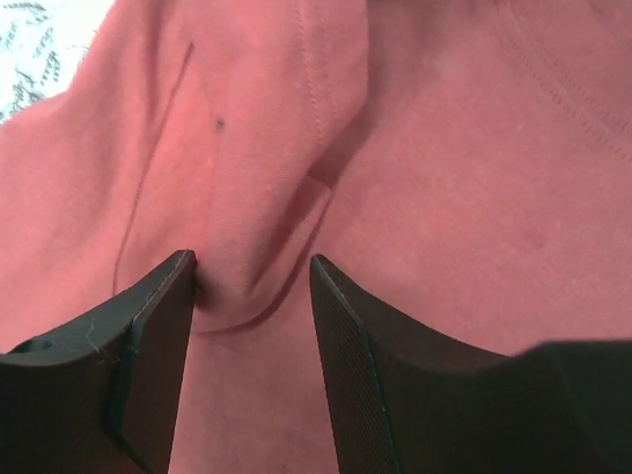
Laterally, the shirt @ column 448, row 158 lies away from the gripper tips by 64 millimetres right.
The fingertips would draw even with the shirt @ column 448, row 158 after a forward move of 25 millimetres.
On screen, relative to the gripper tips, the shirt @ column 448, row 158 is higher.
